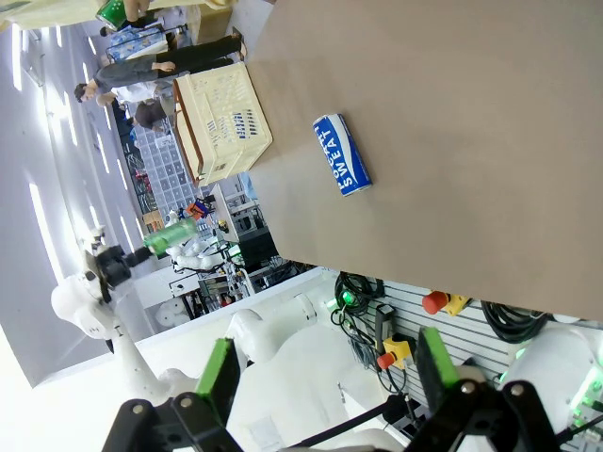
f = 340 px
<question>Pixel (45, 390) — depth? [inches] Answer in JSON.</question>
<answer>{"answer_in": 54.2}</answer>
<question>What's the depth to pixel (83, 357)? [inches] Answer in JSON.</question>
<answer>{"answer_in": 84.6}</answer>
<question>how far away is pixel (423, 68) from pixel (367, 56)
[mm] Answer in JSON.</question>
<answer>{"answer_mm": 101}</answer>
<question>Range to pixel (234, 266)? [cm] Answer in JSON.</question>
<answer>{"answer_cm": 293.1}</answer>
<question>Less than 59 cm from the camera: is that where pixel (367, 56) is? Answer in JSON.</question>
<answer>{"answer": true}</answer>
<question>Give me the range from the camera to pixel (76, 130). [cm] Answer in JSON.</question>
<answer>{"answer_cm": 331.6}</answer>
